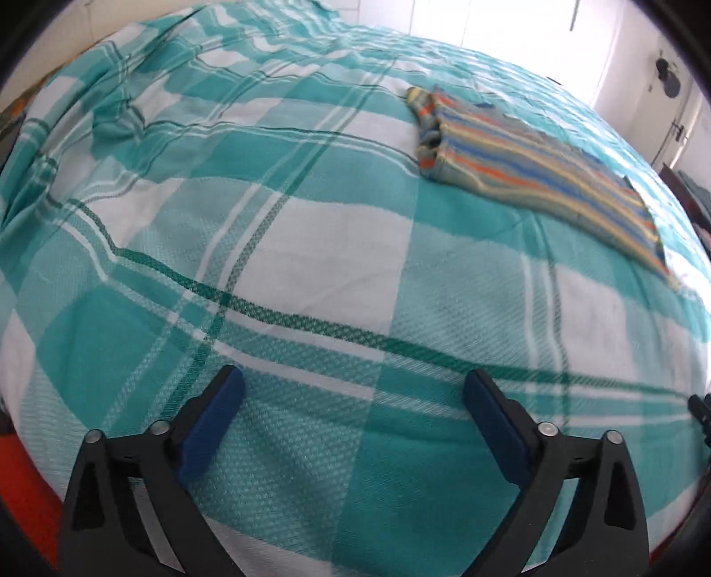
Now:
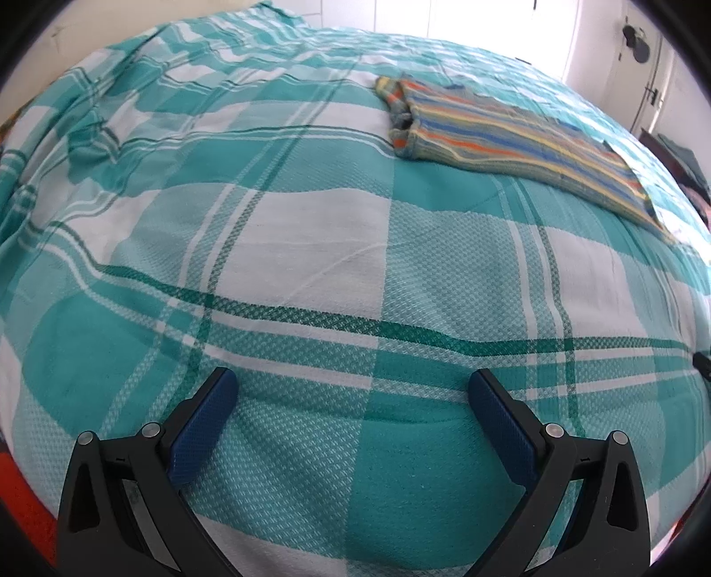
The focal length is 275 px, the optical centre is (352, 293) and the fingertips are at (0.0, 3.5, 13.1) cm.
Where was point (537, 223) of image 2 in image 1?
[548, 259]
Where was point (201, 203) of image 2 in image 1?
[226, 200]
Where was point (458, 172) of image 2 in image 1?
[479, 200]
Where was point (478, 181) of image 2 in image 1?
[498, 211]
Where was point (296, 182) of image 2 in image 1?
[320, 191]
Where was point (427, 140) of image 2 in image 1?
[453, 165]
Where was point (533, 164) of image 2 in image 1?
[553, 199]
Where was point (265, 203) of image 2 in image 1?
[289, 209]
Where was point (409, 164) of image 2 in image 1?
[434, 186]
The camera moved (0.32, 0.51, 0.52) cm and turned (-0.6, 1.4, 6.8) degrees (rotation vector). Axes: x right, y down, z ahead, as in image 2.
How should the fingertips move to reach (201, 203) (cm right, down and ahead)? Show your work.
In image 1: (226, 200)
Lens distortion: too large to triangulate
Depth by eye ≈ 14.3 cm
Right of the camera ≈ -9.2 cm
Down from the camera ≈ -5.5 cm
Offset = (right, down, depth) - fingertips = (-9.2, -5.5, 14.3) - (0.0, 3.5, 13.1) = (-9.2, -9.0, 1.2) cm
If I closed now, would that point be between the fingertips? no
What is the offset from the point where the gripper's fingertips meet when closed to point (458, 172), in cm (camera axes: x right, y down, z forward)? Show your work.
In image 1: (479, 200)
Lens distortion: too large to triangulate
Depth by eye ≈ 16.5 cm
Right of the camera ≈ 7.2 cm
Down from the camera ≈ -8.3 cm
Offset = (right, down, depth) - fingertips = (7.2, -8.3, 16.5) - (0.0, 3.5, 13.1) = (7.2, -11.8, 3.4) cm
If I closed now, would that point be between the fingertips? no
